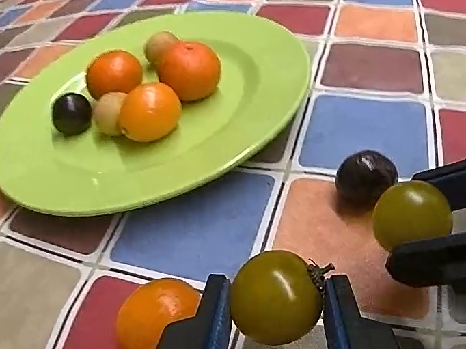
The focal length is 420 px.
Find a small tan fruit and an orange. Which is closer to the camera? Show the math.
Small tan fruit: pixel (104, 112), depth ≈ 22.8 cm
Orange: pixel (165, 300), depth ≈ 13.9 cm
Compare the depths: 13.9 < 22.8
Closer to the camera: orange
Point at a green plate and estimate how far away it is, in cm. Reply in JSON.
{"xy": [51, 173], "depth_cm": 21.3}
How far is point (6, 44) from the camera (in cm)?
42.2
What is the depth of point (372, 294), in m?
0.160
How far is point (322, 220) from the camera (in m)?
0.188
